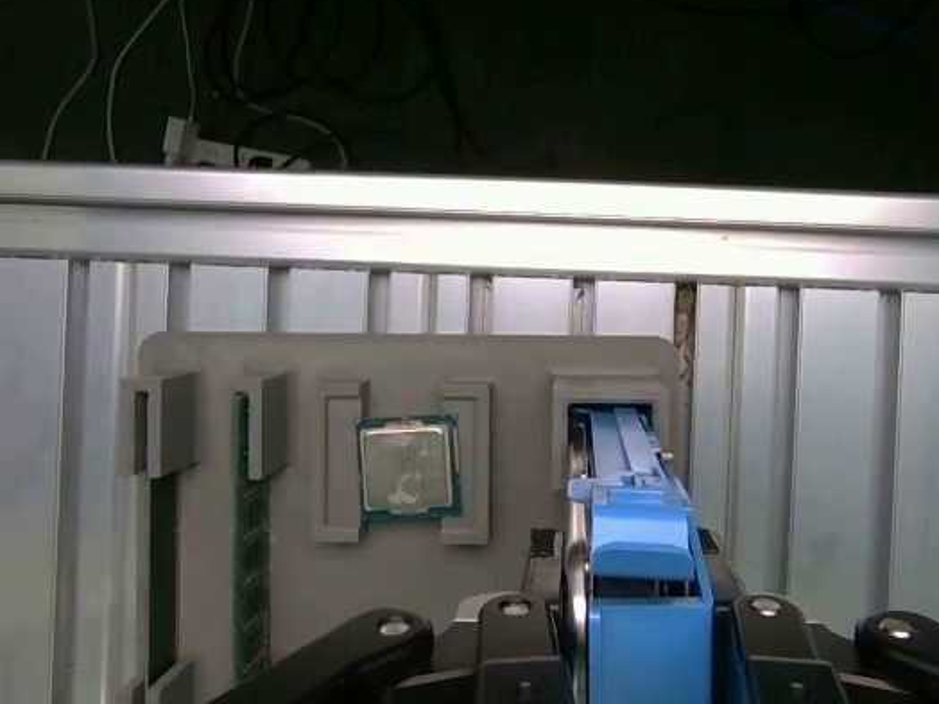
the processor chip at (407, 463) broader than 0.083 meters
no
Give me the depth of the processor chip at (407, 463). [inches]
10.1 inches, roughly.
